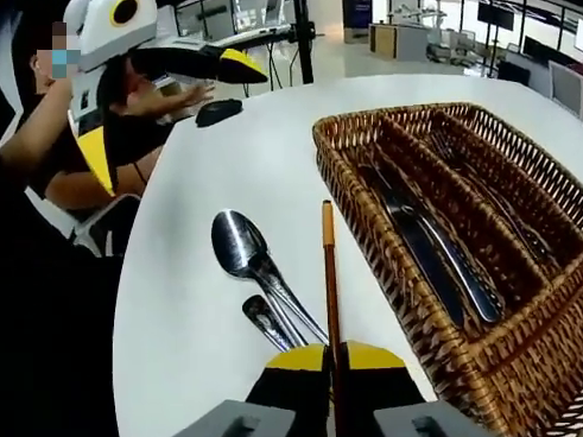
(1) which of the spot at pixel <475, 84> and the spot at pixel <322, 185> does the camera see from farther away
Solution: The spot at pixel <475, 84>
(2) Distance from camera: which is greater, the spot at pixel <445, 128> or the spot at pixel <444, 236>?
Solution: The spot at pixel <445, 128>
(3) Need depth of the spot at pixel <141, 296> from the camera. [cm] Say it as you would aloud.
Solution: Twenty centimetres
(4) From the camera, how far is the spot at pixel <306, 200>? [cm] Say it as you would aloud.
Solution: Twenty-five centimetres
